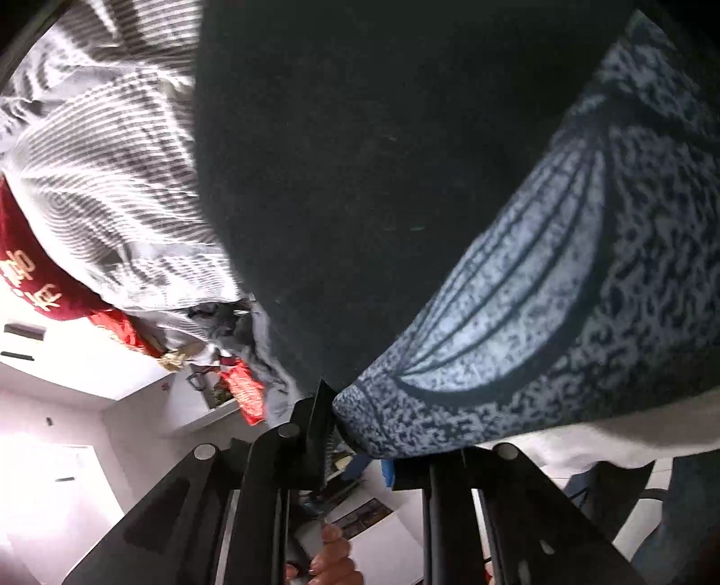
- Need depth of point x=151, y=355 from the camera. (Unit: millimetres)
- 962 mm
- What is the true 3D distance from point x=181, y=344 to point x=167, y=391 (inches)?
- 82.2 in
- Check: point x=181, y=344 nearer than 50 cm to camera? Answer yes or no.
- no
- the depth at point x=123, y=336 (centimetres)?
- 79.5 cm
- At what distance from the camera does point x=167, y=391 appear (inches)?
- 96.9 in
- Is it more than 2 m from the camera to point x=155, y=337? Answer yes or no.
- no
